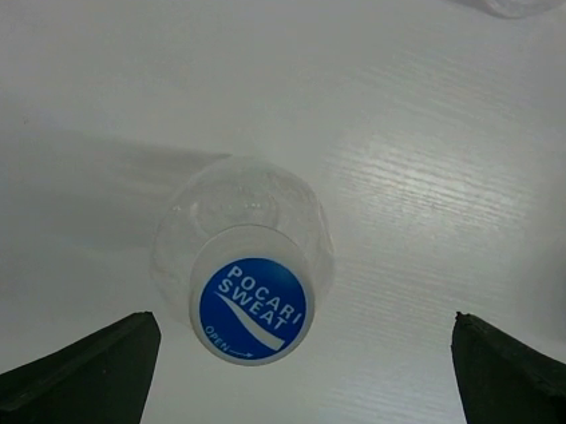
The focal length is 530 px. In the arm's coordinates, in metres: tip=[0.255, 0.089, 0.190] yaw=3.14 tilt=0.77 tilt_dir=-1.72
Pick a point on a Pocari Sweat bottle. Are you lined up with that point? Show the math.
Pocari Sweat bottle: pixel (250, 297)
Where the gripper would land if lowered vertically: (299, 323)
Gap right in the picture ≈ -0.013 m
Gap up in the picture ≈ 0.013 m
Picture right, in the arm's axes = (cos(yaw), sin(yaw)) = (cos(3.14), sin(3.14)) = (-1.000, 0.002)
Picture up, in the arm's axes = (-sin(yaw), cos(yaw)) = (-0.002, -1.000)
Move = gap right × picture right + gap up × picture up = -0.013 × (-1.000, 0.002) + 0.013 × (-0.002, -1.000) = (0.013, -0.013) m
New position = tip + move = (0.255, 0.089) + (0.013, -0.013) = (0.268, 0.076) m
Length of the move = √(0.013² + (-0.013)²) = 0.018 m
Lined up (within 0.02 m)? 0.018 < 0.02, so yes
